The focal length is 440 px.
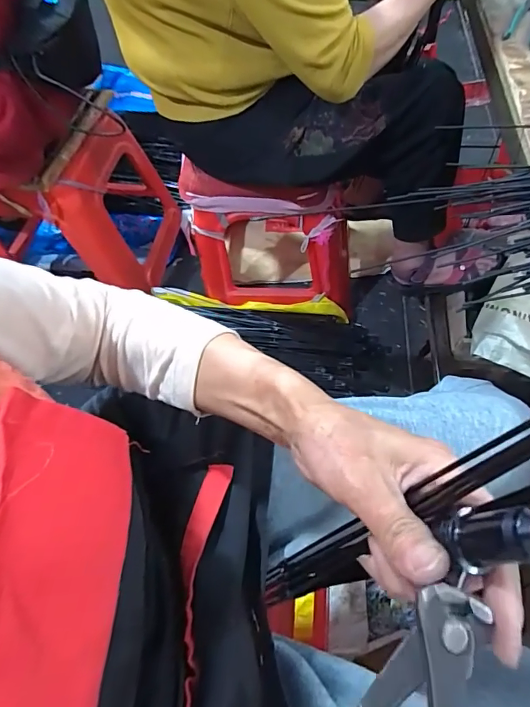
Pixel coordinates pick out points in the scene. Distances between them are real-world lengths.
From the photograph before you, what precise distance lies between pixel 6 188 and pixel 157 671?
0.824m

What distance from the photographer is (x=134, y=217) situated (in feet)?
4.570

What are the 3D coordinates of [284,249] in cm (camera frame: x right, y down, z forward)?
(7.6, -31.9, 129.2)

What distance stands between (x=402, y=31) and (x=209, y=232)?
21.42 inches

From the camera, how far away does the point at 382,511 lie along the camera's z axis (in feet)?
0.672

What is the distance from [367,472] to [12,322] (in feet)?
0.745

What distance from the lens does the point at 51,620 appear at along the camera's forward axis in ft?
0.724

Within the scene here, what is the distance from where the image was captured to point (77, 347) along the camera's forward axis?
0.359 metres

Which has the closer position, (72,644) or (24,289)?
(72,644)

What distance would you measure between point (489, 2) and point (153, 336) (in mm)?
691

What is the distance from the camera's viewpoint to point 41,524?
0.223 metres

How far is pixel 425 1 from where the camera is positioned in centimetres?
50.3

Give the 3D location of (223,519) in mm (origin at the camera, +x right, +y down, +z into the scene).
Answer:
(-26, 133, 397)

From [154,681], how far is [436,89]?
788mm

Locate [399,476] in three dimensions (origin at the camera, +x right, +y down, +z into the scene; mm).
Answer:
(71, 60, 223)

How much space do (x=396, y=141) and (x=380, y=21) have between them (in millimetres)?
180

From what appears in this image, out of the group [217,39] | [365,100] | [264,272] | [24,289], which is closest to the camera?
[24,289]

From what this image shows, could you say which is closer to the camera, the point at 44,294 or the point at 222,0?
the point at 44,294

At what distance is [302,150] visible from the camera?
67.0cm

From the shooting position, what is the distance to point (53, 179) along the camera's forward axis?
2.940 feet

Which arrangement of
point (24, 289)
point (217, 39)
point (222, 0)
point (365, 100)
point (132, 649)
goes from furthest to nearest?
1. point (365, 100)
2. point (217, 39)
3. point (222, 0)
4. point (132, 649)
5. point (24, 289)

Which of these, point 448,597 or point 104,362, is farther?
point 104,362

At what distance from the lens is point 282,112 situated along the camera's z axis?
64.5 cm
